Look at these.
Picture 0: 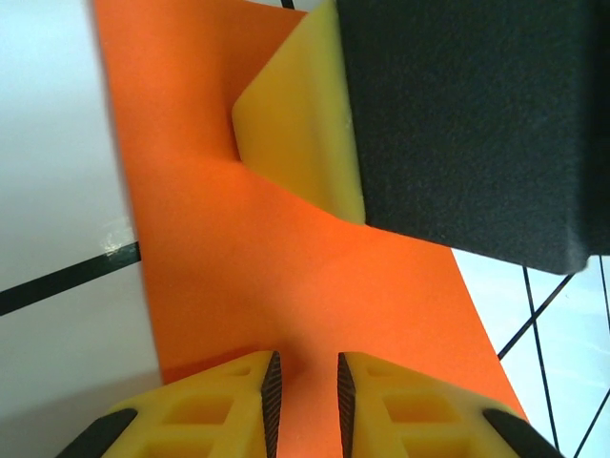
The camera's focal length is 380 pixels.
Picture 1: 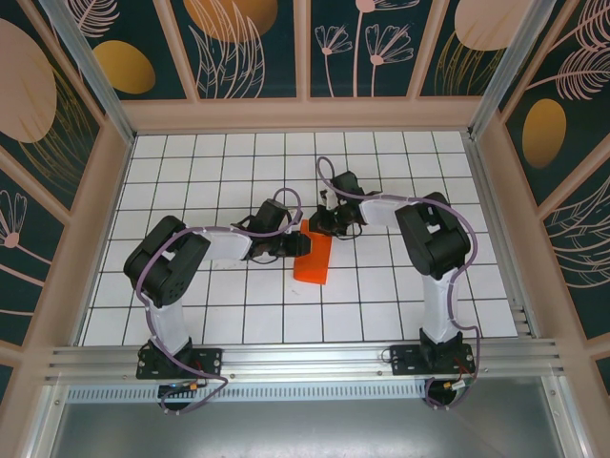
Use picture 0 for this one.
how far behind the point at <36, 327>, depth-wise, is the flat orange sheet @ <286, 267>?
3.1 cm

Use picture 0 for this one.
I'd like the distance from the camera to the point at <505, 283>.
16.8 cm

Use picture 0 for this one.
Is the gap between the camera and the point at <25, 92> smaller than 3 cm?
No

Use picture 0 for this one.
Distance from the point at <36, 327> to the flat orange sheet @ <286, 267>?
5.4 cm

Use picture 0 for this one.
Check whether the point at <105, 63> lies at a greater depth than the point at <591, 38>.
Yes

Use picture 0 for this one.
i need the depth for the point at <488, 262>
15.8 cm

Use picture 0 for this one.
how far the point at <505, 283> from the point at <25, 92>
17.9 cm

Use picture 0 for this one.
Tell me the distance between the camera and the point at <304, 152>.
6.7 cm

